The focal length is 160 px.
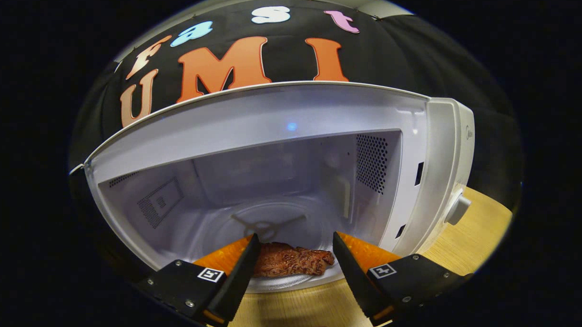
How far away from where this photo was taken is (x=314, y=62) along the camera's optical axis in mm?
505

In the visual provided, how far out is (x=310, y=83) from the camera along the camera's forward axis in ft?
0.23

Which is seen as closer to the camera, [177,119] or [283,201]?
[177,119]

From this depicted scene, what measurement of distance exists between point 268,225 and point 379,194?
19.6 centimetres

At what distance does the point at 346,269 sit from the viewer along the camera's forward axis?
8.5cm

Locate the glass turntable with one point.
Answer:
[278,221]

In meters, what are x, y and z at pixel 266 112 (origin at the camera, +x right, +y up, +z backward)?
(-0.012, 0.029, -0.072)

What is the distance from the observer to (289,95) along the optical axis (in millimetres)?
71

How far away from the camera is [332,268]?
13.4 cm

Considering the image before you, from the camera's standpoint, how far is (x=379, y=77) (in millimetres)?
559

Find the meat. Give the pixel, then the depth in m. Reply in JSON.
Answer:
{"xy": [291, 261], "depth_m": 0.138}

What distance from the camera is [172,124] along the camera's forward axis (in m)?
0.06

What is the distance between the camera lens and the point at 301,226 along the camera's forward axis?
0.759 feet

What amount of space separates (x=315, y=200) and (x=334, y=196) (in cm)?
6.8

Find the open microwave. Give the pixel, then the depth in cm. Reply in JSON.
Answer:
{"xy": [253, 135], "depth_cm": 7.4}

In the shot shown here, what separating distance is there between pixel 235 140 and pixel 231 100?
2.4 centimetres

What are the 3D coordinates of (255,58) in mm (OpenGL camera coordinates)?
(-145, 481, -466)

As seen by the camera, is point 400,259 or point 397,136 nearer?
point 400,259

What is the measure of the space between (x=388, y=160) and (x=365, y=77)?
2.280ft

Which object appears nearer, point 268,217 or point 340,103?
point 340,103
